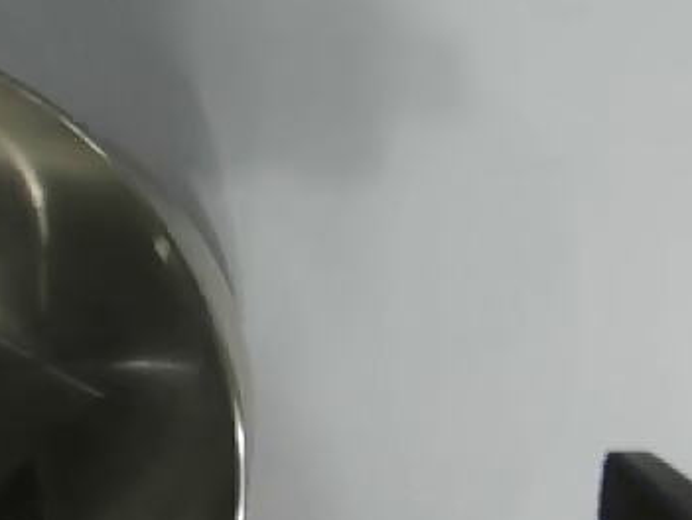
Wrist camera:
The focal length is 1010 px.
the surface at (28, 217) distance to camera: 33.8 cm
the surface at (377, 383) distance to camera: 33.0 cm
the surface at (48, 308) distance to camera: 34.1 cm
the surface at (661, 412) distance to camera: 31.7 cm
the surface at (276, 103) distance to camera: 32.7 cm
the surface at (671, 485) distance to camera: 10.9 cm
